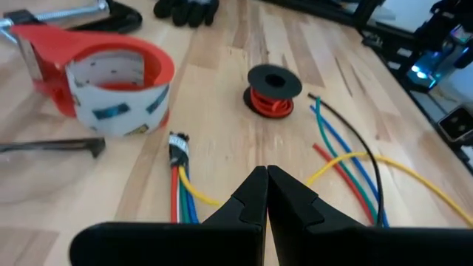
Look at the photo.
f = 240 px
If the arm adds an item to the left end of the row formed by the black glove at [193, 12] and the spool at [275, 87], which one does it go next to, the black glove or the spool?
the black glove
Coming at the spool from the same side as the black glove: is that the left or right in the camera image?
left
